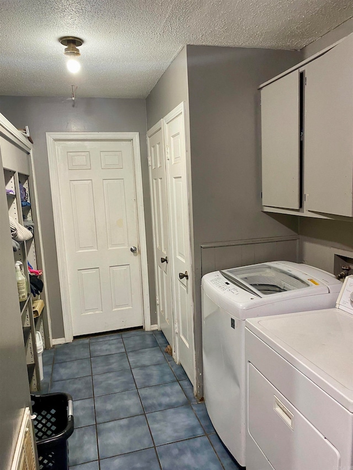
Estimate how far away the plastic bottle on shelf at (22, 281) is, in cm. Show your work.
Edges: (18, 261), (24, 301)
True span ~ 28.2 cm
Apparent span = sqrt((24 - 18)**2 + (301 - 261)**2) = 40 px
Focal length ~ 340 px
Depth = focal length * true span / apparent span = 340 * 28.2 / 40 = 239.7 cm
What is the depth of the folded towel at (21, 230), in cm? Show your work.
Edges: (8, 218), (32, 235)
True span ~ 19.8 cm
Apparent span = sqrt((32 - 8)**2 + (235 - 218)**2) = 29 px
Depth = focal length * true span / apparent span = 340 * 19.8 / 29 = 232.1 cm
